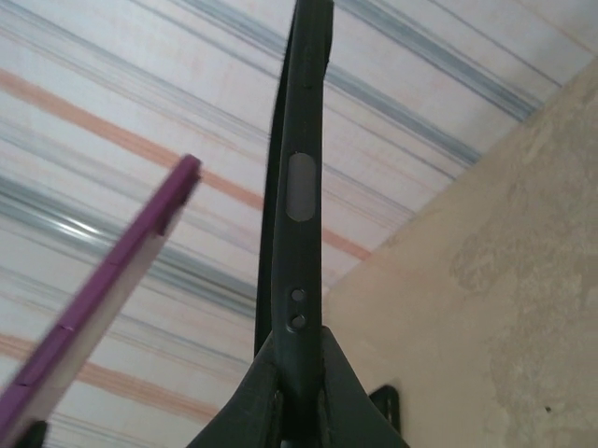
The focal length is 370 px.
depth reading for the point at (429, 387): 389 millimetres
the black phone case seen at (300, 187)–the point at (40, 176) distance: 814 millimetres
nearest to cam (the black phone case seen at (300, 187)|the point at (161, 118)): the black phone case seen at (300, 187)
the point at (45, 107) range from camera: 587 millimetres
